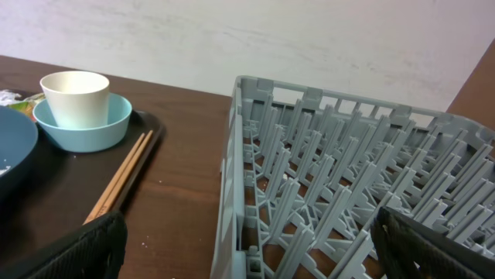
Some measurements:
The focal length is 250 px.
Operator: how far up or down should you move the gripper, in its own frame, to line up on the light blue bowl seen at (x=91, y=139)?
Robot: 0.067 m down.
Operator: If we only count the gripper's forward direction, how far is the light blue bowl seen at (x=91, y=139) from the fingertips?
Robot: 0.224 m.
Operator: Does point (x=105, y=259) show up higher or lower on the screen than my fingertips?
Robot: Lower.
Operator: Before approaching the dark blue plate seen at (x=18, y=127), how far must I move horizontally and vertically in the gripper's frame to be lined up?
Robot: 0.280 m left / 0.043 m down.
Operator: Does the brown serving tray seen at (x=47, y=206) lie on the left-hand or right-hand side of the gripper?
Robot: Left.
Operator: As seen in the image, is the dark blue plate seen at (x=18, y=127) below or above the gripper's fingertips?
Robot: Above.
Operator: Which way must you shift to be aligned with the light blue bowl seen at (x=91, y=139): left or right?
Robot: Left.
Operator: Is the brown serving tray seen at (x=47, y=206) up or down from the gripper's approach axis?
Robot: Down.
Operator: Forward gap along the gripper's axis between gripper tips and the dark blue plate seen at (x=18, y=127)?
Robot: 0.209 m.
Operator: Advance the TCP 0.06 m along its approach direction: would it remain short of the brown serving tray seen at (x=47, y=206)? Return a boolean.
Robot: True
